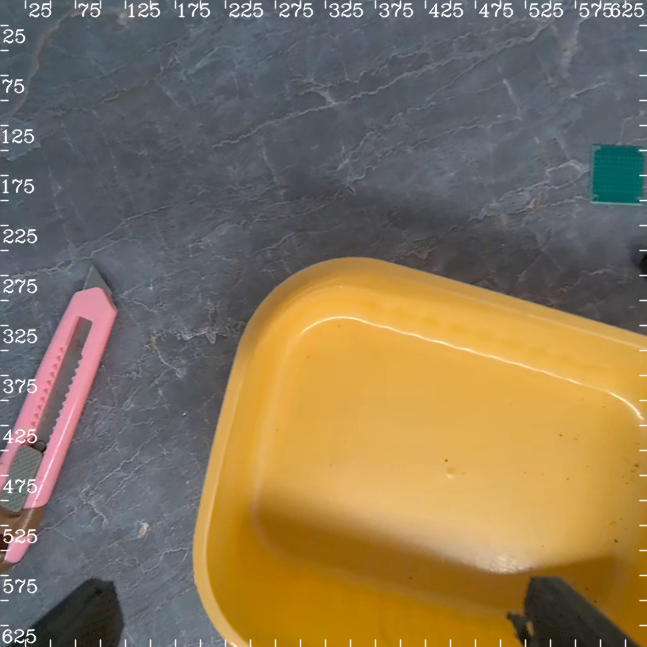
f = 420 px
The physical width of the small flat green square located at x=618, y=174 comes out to 3.1 cm.
